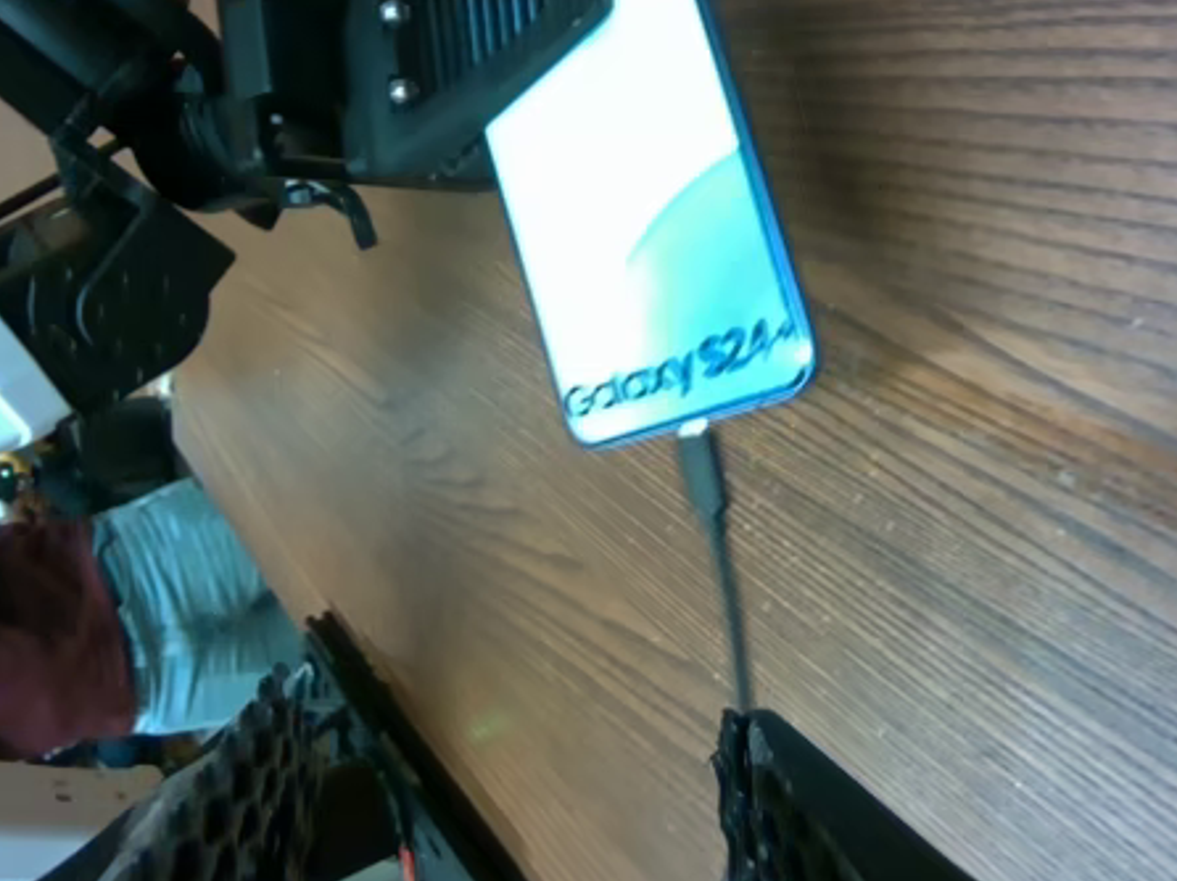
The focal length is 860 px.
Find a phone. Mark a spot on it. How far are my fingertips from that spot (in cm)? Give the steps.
Where the fingertips would meet: at (531, 751), depth ≈ 9.5 cm
Phone: at (655, 259), depth ≈ 20.6 cm
Ahead = object depth − fingertip depth = 20.6 − 9.5 = 11.1 cm
Right of the fingertips ≈ 3.0 cm
Down from the fingertips ≈ -7.7 cm
Total distance = √(ahead² + right² + down²) = √(11.1² + 3.0² + (-7.7)²) = 13.8 cm
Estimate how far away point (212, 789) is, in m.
0.071
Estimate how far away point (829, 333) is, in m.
0.269
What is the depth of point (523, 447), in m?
0.412
